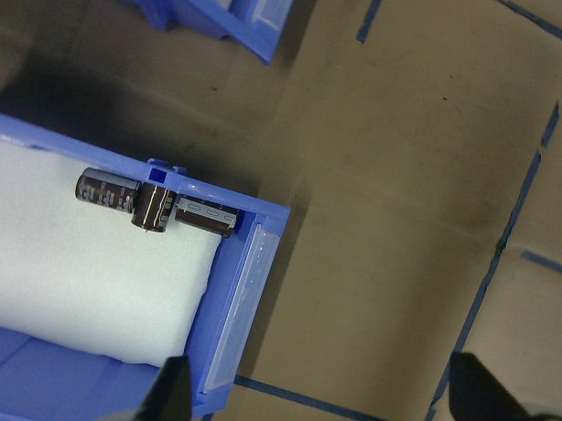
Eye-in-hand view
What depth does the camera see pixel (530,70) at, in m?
0.433 metres
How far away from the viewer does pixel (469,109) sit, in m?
0.440 metres
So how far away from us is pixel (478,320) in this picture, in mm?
456 millimetres
